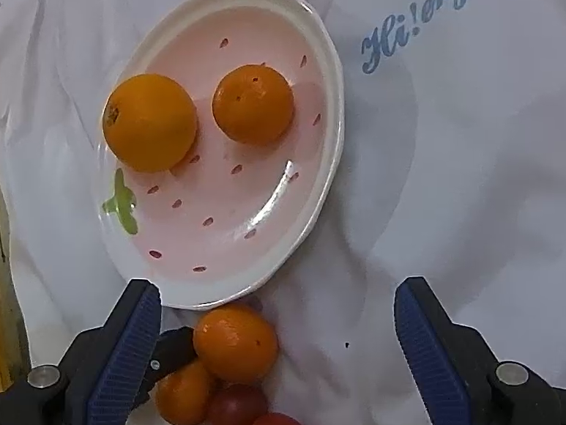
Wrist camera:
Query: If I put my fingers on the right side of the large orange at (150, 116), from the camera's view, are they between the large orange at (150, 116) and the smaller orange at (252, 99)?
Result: Yes.
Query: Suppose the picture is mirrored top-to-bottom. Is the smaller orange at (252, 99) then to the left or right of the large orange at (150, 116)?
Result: Right.
